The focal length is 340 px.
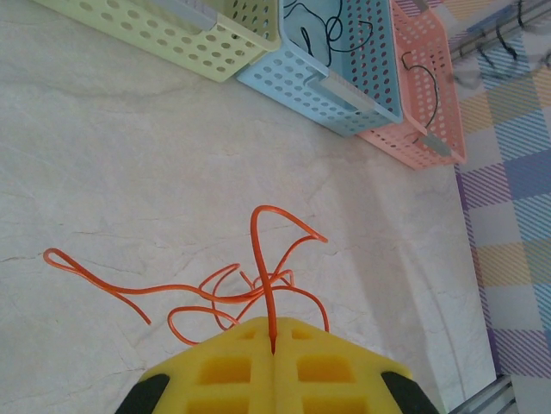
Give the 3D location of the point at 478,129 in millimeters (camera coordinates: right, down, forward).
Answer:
(482, -182, 778)

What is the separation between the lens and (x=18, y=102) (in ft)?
0.742

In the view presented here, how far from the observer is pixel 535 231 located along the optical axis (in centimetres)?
67.7

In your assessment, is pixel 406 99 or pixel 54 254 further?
pixel 406 99

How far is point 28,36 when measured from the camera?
0.239 m

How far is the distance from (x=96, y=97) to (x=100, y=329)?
17.3 centimetres

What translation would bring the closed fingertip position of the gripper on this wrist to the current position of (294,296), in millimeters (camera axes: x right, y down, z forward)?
(24, 56, 257)

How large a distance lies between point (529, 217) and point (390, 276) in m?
0.428

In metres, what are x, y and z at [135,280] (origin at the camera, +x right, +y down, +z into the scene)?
(-0.100, 0.054, 0.251)

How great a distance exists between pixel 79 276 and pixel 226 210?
134mm

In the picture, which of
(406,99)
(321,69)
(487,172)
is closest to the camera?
(321,69)

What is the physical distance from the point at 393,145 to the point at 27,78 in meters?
0.449

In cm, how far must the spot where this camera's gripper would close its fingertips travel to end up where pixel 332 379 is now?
2.4

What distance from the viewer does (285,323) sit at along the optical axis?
0.085m

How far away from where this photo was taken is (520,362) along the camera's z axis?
0.673 m

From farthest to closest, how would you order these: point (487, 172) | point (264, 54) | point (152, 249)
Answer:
point (487, 172) > point (264, 54) > point (152, 249)

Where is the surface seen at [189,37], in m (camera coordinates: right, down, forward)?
(-0.066, -0.140, 0.276)

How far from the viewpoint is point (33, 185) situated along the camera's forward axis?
22.1 cm

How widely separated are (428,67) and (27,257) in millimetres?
687

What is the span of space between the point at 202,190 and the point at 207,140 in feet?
0.166

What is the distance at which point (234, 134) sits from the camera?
13.58 inches

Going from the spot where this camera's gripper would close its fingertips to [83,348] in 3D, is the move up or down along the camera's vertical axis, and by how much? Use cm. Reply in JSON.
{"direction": "down", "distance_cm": 5.6}

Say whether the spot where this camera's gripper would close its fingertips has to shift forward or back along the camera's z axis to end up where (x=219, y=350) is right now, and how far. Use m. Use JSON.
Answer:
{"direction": "back", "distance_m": 0.020}

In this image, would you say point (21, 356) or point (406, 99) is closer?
point (21, 356)

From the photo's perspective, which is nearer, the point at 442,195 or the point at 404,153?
the point at 404,153

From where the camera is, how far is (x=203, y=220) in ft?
0.982

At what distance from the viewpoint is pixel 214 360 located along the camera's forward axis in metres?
0.071
